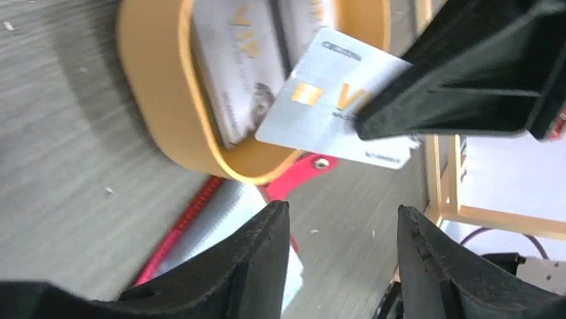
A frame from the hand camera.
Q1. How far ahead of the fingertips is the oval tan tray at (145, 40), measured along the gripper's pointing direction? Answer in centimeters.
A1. 5.6 cm

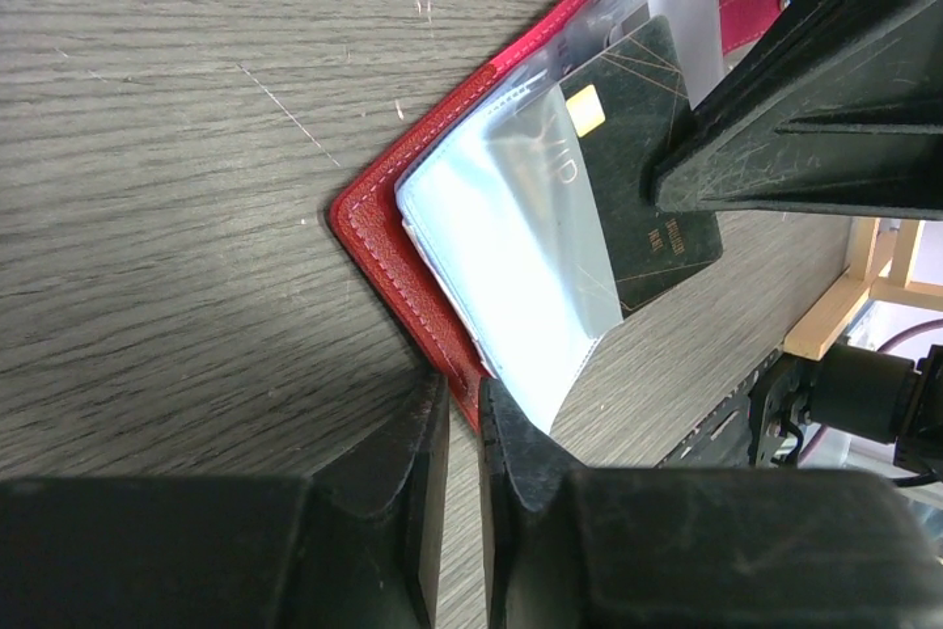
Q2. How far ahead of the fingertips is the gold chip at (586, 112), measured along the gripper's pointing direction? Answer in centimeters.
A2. 5.1 cm

